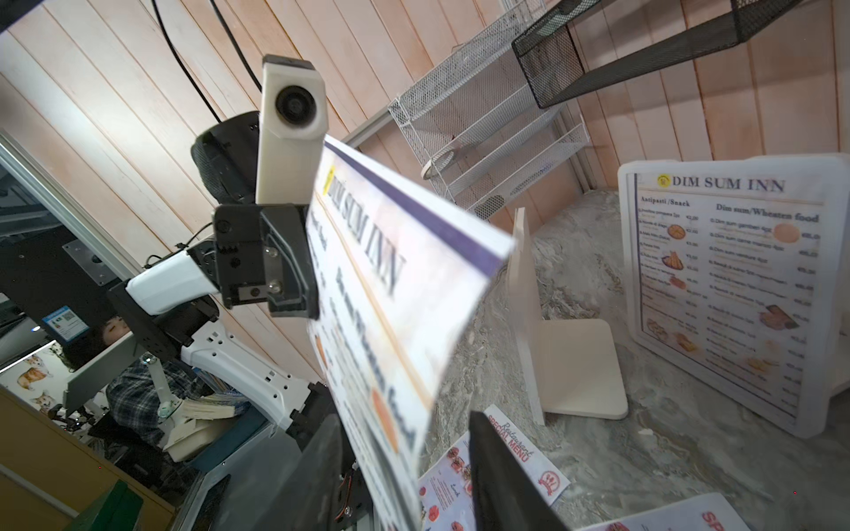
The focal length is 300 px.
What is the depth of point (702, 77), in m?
0.468
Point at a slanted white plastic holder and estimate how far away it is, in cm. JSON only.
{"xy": [568, 355], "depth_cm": 43.3}
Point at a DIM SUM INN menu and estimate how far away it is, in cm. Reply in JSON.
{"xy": [733, 231], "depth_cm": 24.7}
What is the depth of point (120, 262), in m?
0.656
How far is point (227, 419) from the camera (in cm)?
74.9
